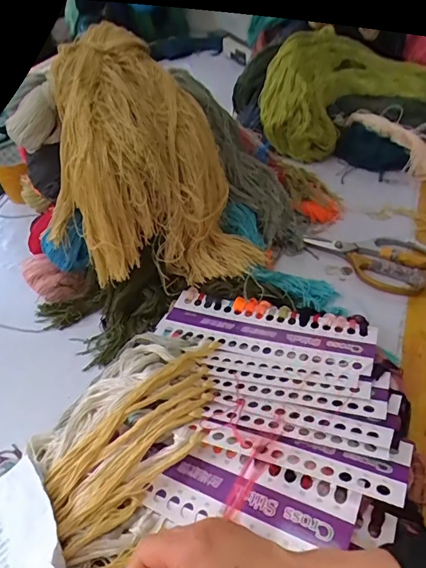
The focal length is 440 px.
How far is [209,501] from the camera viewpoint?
35.7cm

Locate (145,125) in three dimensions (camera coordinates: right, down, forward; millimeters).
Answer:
(-79, -187, 519)

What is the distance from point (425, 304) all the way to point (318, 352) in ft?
0.639

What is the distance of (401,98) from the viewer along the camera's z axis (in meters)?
1.002

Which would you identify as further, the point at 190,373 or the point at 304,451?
the point at 190,373

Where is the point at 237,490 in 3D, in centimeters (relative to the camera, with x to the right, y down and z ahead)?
(2.0, 16.8, 35.7)

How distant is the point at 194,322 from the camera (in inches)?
21.19

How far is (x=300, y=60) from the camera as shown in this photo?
84.9 centimetres

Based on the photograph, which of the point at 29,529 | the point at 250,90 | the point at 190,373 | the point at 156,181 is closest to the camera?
the point at 29,529

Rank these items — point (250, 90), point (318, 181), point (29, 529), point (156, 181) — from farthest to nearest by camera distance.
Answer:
point (250, 90), point (318, 181), point (156, 181), point (29, 529)

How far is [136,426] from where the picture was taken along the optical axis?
39.4cm

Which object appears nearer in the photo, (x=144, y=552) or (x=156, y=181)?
(x=144, y=552)

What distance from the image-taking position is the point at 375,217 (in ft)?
2.410

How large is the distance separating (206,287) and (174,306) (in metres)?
0.050

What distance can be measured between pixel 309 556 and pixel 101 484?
179 mm

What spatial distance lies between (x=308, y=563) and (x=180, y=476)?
0.450 ft

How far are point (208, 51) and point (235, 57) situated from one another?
0.116 m

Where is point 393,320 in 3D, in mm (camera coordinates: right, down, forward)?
(227, 46, 553)

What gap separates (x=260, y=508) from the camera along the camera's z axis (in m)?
0.345

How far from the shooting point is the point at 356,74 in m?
1.003

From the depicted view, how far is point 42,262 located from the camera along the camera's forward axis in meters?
0.616

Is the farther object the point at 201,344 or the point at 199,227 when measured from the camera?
the point at 199,227

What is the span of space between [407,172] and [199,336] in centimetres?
60.2
